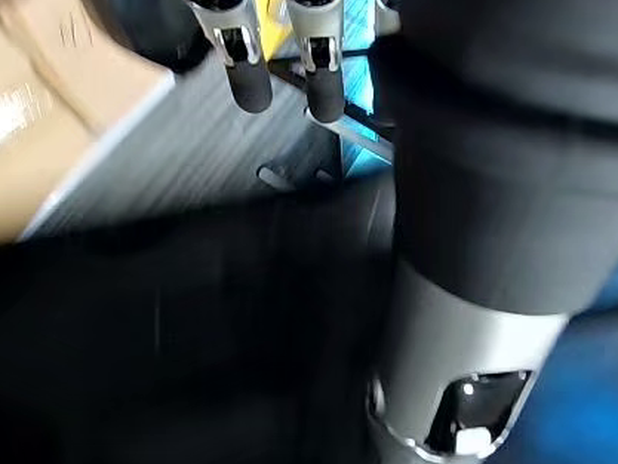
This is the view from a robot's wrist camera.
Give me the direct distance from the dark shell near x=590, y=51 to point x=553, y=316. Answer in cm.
~4.4 centimetres
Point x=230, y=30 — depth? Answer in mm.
~149 millimetres
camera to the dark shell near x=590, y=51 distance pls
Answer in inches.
~1.8 inches
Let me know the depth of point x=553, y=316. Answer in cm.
~7.1 centimetres
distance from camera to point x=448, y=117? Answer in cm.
~5.8 centimetres
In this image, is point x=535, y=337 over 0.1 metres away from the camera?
No
